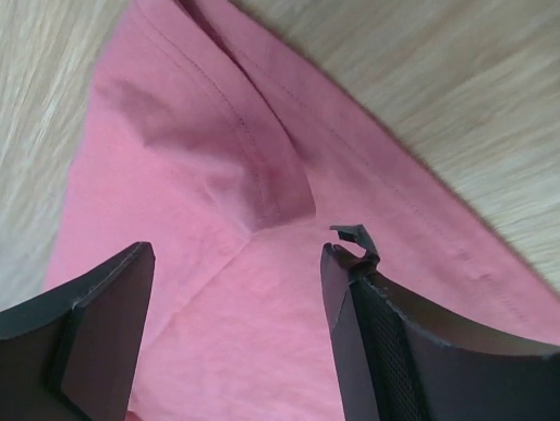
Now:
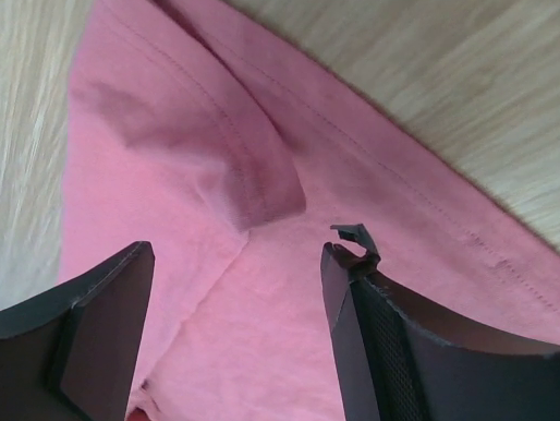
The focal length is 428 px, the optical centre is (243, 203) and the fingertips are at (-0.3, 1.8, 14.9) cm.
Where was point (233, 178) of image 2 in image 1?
[250, 182]
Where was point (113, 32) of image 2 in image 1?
[146, 37]
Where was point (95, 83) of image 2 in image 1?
[119, 81]
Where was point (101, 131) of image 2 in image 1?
[120, 127]
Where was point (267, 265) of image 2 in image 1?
[265, 265]
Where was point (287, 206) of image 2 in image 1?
[299, 212]
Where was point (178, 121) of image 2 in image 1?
[196, 124]
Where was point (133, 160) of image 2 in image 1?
[147, 157]
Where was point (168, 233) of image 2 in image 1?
[170, 229]
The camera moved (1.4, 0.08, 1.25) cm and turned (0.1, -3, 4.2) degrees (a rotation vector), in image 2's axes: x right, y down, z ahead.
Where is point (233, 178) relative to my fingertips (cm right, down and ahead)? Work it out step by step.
Match in image 1: (250, 182)
Lens distortion: small
Corrected for the turn = (250, 182) rotated by (-0.1, 3, -4.2) degrees = (271, 181)
Disparity in x = 271 - 233 = 38 px
Pixels from centre = 271 - 243 = 28 px
Depth = (focal length · move right - pixels from centre · move ahead) / disparity = (428 · 1.4 - 28 · 1.25) / 38 = (599.2 - 35) / 38 = 564.2 / 38 = 14.8 cm
Right of the camera = (x - centre x) · depth / focal length = (233 - 243) · 14.8 / 428 = -0.3 cm
Down from the camera = (y - centre y) · depth / focal length = (178 - 203) · 14.8 / 428 = -0.9 cm
From the fingertips = (right, down, depth) - fingertips = (-0.3, -0.9, 14.8) - (-0.3, 1.8, 14.9) = (0.0, -2.7, -0.1) cm
Is that point where the fingertips would close? no
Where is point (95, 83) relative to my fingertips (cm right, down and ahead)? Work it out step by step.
Match in image 1: (119, 81)
Lens distortion: small
Corrected for the turn = (119, 81) rotated by (-0.1, 3, -4.2) degrees = (135, 92)
Disparity in x = 135 - 95 = 40 px
Pixels from centre = 135 - 243 = -108 px
Depth = (focal length · move right - pixels from centre · move ahead) / disparity = (428 · 1.4 - (-108) · 1.25) / 40 = (599.2 - (-135)) / 40 = 734.2 / 40 = 18.4 cm
Right of the camera = (x - centre x) · depth / focal length = (95 - 243) · 18.4 / 428 = -6.4 cm
Down from the camera = (y - centre y) · depth / focal length = (83 - 203) · 18.4 / 428 = -5.2 cm
From the fingertips = (right, down, depth) - fingertips = (-6.4, -5.2, 18.4) - (-0.3, 1.8, 14.9) = (-6.1, -7.0, 3.5) cm
Is that point where the fingertips would close? no
